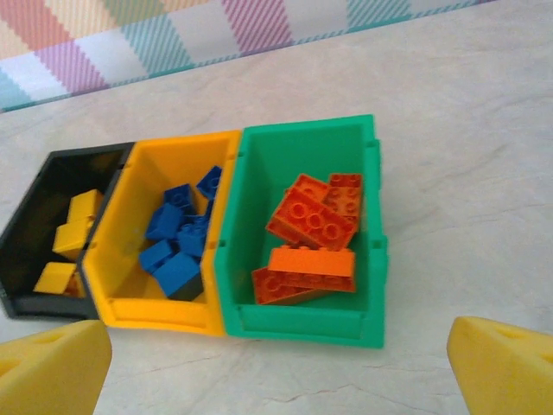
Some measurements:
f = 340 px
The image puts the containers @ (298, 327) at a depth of 243 mm.
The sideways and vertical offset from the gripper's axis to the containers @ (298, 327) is 17 mm to the right and 111 mm down.
